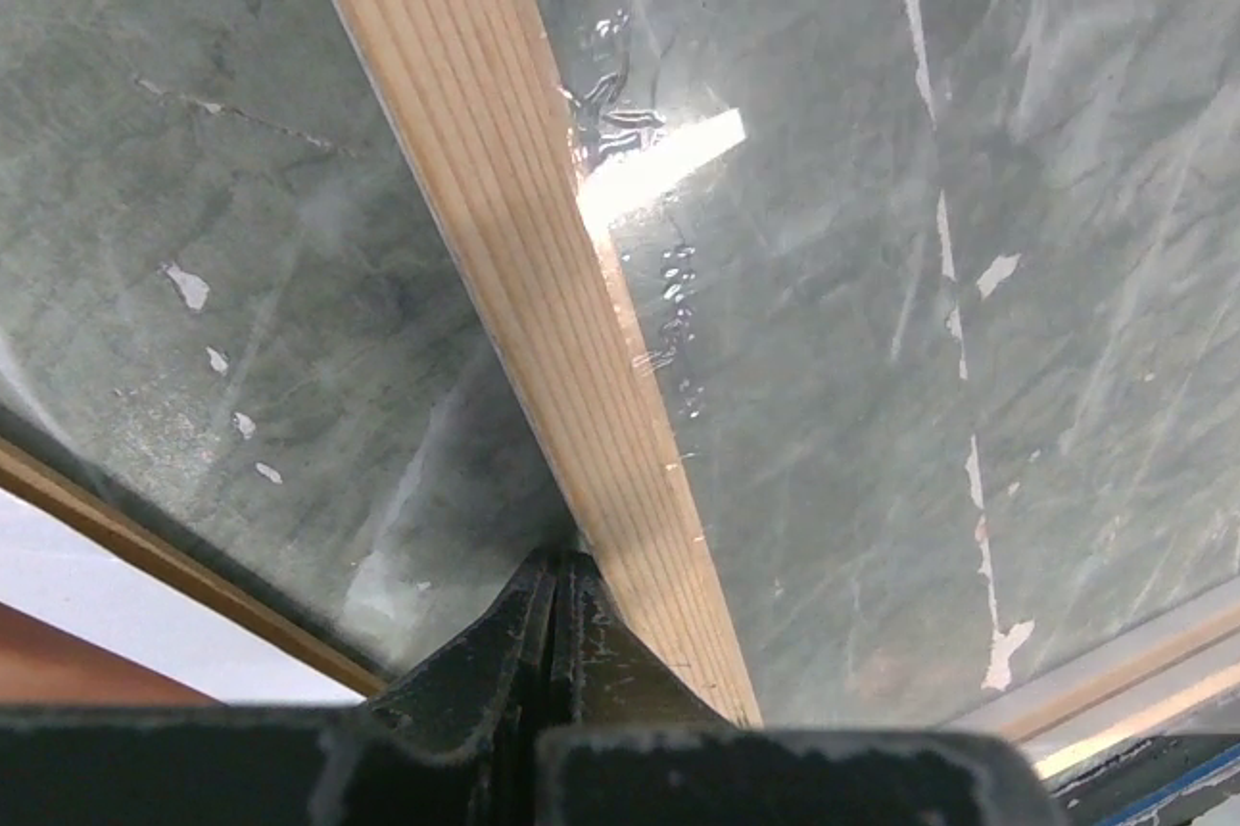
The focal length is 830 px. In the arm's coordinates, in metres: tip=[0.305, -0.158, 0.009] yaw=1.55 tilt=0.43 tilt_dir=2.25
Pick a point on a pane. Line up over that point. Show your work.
Pane: pixel (110, 229)
Going straight down, the gripper lands at: (559, 556)
Error right in the image ≈ -0.054 m
Error up in the image ≈ 0.068 m
Image right, in the arm's axes = (cos(yaw), sin(yaw)) = (cos(1.55), sin(1.55)) = (0.021, 1.000)
Image up, in the arm's axes = (-sin(yaw), cos(yaw)) = (-1.000, 0.021)
Move = error right × image right + error up × image up = -0.054 × (0.021, 1.000) + 0.068 × (-1.000, 0.021) = (-0.069, -0.053) m
Goal = tip + move = (0.305, -0.158) + (-0.069, -0.053) = (0.236, -0.211) m
Length of the move = √((-0.069)² + (-0.053)²) = 0.087 m
Lined up before the move (within 0.02 m)? 0.087 ≥ 0.02, so no
